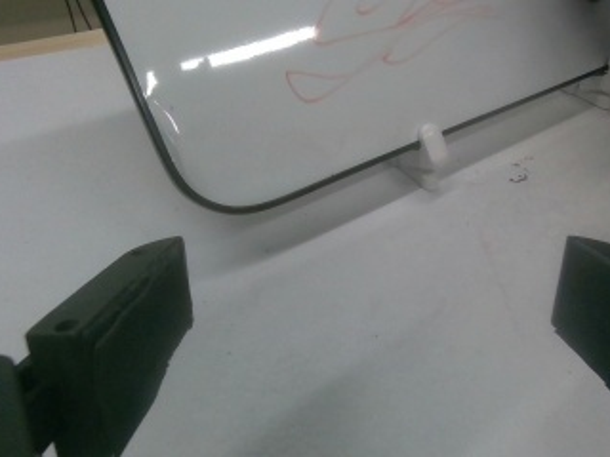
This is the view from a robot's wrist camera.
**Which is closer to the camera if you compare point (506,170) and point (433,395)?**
Point (433,395).

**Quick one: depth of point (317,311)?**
17.4 centimetres.

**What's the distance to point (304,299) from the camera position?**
17.8 centimetres.

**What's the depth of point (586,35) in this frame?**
25.7 centimetres.

